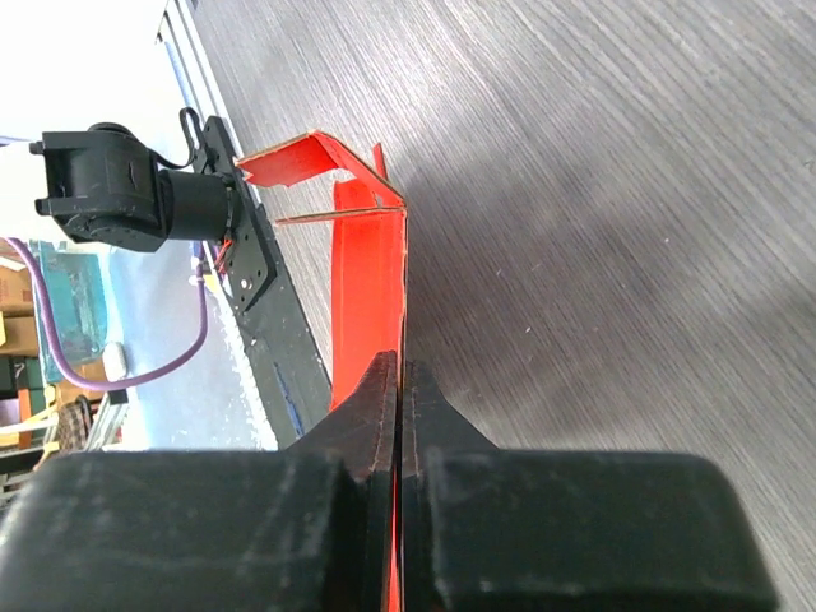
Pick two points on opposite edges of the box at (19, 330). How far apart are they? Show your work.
Actual span ≈ 27.0 cm
Opposite edges: (19, 316), (19, 355)
Span in the image = 355 - 316 = 39 px
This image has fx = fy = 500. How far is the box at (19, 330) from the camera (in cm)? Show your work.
Depth = focal length * actual span / span in the image = 500 * 27.0 / 39 = 346.2 cm
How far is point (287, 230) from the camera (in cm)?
41.8
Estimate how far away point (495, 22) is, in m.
0.26
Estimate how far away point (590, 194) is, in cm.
22.7
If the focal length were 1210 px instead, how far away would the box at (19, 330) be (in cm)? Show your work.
Depth = focal length * actual span / span in the image = 1210 * 27.0 / 39 = 837.7 cm
